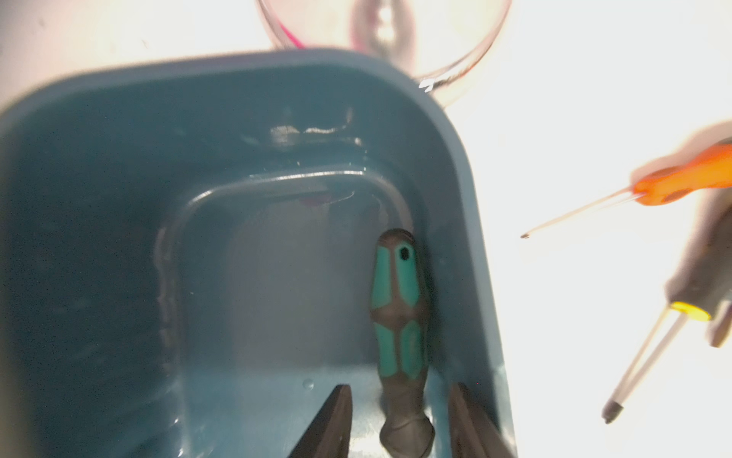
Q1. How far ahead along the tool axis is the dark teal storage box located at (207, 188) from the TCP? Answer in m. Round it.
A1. 0.07

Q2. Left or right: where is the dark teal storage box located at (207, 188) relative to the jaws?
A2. left

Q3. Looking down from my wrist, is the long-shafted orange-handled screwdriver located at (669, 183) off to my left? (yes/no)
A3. No.

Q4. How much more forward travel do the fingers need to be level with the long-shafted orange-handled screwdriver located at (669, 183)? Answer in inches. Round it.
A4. 3

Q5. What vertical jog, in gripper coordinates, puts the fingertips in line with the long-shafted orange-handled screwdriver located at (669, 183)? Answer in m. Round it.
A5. 0.05 up

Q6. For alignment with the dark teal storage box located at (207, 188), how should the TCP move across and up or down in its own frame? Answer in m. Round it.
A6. 0.10 left and 0.05 up

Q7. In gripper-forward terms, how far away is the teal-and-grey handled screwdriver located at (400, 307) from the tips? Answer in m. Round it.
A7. 0.03

